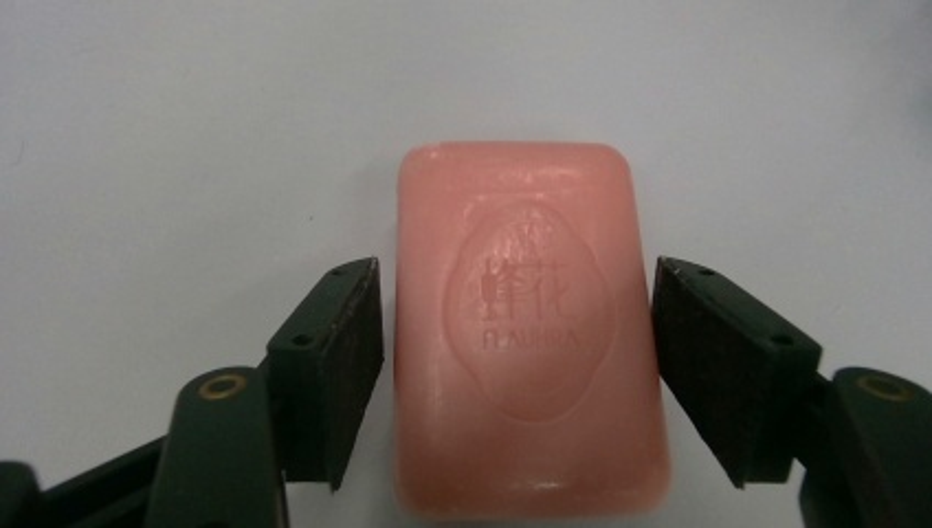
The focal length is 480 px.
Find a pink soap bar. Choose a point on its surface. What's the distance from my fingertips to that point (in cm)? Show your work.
Where the fingertips would meet: at (506, 295), depth ≈ 11.4 cm
Pink soap bar: at (528, 412), depth ≈ 7.6 cm
Ahead = object depth - fingertip depth = 7.6 - 11.4 = -3.8 cm
Right of the fingertips ≈ 0.0 cm
Down from the fingertips ≈ 1.6 cm
Distance = √(ahead² + right² + down²) = √((-3.8)² + 0.0² + 1.6²) = 4.1 cm
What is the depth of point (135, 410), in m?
0.110
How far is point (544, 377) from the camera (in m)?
0.077
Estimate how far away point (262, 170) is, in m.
0.130
